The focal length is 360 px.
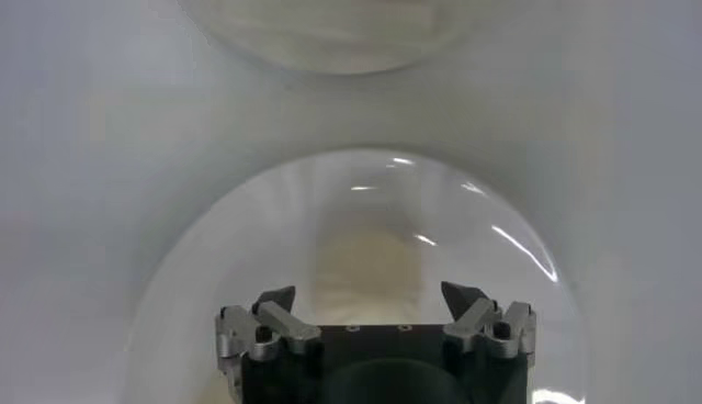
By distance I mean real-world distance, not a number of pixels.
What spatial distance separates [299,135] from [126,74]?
130 millimetres

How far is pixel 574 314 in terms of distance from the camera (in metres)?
0.271

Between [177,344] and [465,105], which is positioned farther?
[465,105]

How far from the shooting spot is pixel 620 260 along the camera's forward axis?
0.291 m

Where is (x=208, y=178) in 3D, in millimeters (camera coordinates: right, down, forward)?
(-104, -22, 258)

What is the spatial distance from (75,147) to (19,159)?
0.120 ft

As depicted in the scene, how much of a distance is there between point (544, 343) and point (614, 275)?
0.274 feet

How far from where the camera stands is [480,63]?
28.5cm

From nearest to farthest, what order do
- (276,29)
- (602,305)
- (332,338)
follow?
(332,338), (276,29), (602,305)

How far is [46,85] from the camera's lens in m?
0.249

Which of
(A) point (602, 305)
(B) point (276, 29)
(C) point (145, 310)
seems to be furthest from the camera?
(A) point (602, 305)

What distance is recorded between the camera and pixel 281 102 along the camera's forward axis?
0.266 m

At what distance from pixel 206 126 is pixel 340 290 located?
0.152m

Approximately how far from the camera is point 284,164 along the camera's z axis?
264 mm

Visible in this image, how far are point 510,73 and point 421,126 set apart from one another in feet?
0.284

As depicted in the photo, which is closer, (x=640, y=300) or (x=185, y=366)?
(x=185, y=366)

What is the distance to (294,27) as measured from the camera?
0.864 feet

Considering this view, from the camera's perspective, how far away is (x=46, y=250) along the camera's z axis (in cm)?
24.4

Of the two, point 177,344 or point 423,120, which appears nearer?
point 177,344

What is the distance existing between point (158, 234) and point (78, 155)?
7.8 cm

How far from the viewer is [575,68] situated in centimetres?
29.3

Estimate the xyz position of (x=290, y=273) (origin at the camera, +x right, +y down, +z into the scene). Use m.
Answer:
(-0.045, 0.046, 0.255)

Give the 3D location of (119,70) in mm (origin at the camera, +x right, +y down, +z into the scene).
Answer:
(-167, -98, 255)
